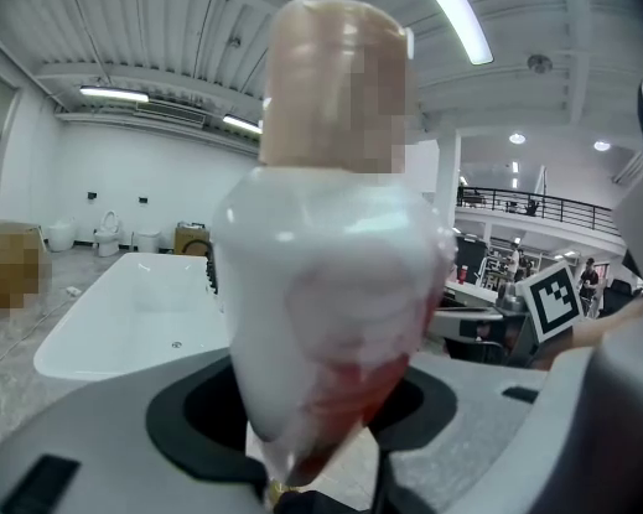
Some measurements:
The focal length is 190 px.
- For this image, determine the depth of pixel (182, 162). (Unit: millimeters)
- Estimated at 3081 mm.
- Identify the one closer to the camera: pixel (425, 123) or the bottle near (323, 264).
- That's the bottle near (323, 264).
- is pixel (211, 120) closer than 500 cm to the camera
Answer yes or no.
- Yes
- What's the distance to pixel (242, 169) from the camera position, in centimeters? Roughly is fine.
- About 398 cm from the camera.
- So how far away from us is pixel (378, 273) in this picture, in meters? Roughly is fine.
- I'd say 0.05 m.
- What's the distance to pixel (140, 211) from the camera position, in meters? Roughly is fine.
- That's 2.74 m.
